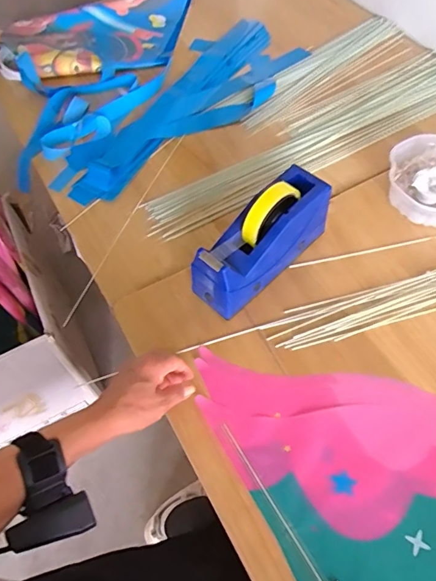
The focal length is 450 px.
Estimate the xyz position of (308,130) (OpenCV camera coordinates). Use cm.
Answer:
(15.9, -28.1, 78.6)

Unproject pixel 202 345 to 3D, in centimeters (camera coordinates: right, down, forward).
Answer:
(-1.9, 7.0, 56.6)

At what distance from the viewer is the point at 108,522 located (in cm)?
96.4

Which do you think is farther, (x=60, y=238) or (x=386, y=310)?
(x=60, y=238)

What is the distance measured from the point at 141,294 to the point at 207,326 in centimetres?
10.4

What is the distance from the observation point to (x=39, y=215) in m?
1.32

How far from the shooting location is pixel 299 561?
1.442 ft

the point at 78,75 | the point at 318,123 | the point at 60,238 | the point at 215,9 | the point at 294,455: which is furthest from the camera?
the point at 60,238

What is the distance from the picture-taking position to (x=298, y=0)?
118.0cm

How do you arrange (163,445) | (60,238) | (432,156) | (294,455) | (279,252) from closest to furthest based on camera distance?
1. (294,455)
2. (279,252)
3. (432,156)
4. (163,445)
5. (60,238)

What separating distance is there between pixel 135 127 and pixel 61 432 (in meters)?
0.58

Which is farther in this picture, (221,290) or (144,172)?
(144,172)

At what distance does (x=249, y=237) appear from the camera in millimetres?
538

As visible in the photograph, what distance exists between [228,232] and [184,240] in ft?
0.40

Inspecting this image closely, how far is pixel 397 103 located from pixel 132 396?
28.08 inches

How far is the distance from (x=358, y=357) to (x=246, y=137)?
0.44 m

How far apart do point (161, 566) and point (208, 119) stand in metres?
0.70

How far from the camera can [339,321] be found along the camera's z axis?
574mm

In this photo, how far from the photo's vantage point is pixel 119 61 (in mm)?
894

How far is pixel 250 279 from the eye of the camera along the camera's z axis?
21.76 inches

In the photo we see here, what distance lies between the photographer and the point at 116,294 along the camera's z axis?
2.020ft

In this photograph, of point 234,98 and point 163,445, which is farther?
point 163,445

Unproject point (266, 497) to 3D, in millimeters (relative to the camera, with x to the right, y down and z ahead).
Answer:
(51, 218, 469)
